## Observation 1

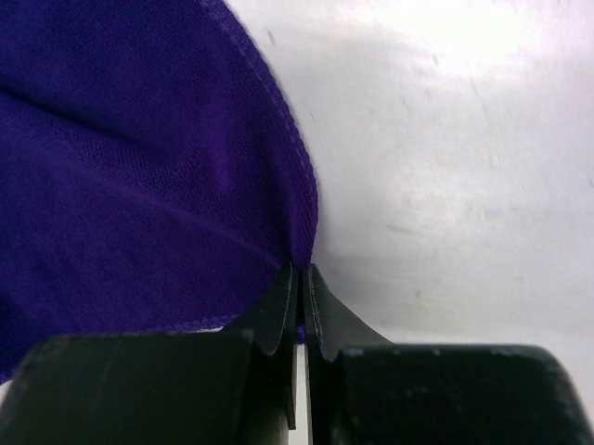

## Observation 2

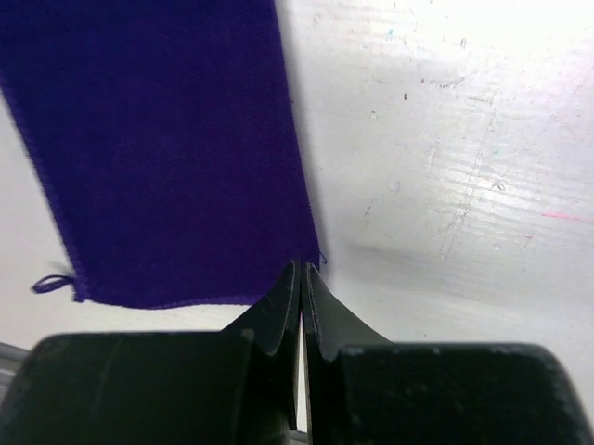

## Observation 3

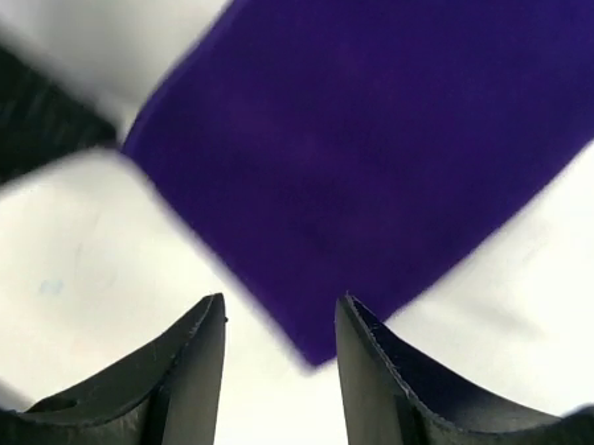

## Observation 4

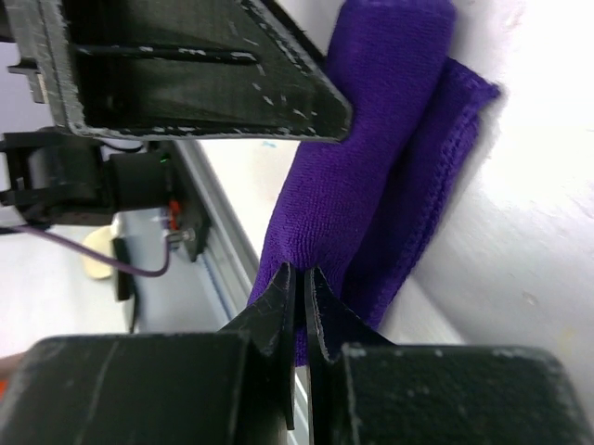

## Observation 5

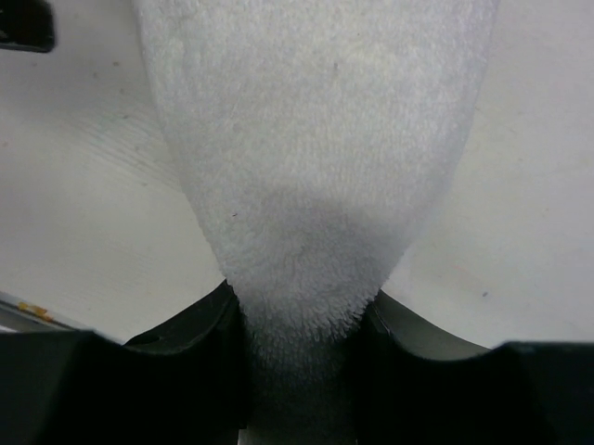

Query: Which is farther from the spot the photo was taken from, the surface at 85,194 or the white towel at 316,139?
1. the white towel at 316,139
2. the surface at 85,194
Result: 2
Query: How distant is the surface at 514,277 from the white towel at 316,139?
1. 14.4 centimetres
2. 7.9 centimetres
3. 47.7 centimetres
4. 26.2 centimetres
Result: 4
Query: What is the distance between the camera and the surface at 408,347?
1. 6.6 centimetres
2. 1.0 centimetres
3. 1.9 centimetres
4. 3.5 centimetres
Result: 1
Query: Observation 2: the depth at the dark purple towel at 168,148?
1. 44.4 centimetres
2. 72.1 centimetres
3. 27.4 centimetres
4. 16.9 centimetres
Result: 4
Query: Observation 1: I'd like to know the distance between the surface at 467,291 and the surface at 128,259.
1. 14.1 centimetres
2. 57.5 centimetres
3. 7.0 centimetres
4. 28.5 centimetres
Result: 1
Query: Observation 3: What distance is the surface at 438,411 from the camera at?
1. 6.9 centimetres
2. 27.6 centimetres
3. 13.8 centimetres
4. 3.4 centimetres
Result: 1
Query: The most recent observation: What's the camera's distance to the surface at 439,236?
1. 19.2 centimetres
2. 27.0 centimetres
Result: 2
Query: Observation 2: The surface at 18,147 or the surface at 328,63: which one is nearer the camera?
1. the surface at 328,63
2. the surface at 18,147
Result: 1
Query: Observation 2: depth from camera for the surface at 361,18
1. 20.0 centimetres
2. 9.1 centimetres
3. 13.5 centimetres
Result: 3
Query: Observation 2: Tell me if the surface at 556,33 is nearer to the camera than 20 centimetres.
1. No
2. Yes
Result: 2
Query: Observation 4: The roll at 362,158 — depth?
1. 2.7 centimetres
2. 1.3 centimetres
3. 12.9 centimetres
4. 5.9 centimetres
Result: 3
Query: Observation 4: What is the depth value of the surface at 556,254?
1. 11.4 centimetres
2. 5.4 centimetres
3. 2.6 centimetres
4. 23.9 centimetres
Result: 1
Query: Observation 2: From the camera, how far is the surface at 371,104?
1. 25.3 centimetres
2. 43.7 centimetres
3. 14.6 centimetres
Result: 3
